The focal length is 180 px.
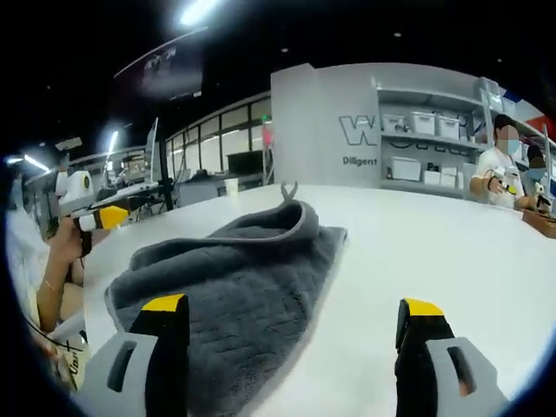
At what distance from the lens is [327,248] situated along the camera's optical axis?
0.28 meters

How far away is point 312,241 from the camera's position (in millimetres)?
284

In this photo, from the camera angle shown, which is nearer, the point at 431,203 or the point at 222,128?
the point at 431,203

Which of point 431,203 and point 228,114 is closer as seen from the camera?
point 431,203

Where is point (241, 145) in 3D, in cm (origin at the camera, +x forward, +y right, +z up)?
(387.8, -108.5, 163.9)

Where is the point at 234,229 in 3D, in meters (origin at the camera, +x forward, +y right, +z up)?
(0.290, -0.089, -0.021)

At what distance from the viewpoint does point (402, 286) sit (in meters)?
0.19

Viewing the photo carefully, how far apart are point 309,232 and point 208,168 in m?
4.99

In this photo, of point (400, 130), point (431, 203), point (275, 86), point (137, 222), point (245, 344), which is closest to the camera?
point (245, 344)

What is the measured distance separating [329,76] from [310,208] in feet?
9.82

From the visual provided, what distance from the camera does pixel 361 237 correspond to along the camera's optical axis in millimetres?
348

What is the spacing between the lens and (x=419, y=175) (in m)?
1.79

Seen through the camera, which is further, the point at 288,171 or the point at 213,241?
the point at 288,171

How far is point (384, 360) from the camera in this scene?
101 millimetres

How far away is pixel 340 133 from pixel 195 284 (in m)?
2.76

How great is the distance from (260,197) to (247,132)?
138.21 inches

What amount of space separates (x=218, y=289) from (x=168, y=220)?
0.48 meters

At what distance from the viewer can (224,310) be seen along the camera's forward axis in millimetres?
164

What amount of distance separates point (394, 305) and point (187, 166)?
6.10 metres

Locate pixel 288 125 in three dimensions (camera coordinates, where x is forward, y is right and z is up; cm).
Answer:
(265.6, 0.6, 145.3)

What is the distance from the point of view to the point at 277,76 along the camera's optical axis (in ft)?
7.96

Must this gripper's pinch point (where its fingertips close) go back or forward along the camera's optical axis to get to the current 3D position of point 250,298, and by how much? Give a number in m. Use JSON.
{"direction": "forward", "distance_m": 0.058}

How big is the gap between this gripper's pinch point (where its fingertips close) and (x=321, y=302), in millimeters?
76

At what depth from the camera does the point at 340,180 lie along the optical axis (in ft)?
8.74

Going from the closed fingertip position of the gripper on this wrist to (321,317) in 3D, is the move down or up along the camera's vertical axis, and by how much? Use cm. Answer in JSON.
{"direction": "down", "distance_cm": 4.7}

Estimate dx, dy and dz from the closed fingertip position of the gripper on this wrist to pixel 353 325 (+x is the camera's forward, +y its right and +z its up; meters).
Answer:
(0.021, 0.052, -0.051)

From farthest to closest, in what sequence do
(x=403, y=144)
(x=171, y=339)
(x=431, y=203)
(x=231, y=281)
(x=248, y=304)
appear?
(x=403, y=144), (x=431, y=203), (x=231, y=281), (x=248, y=304), (x=171, y=339)
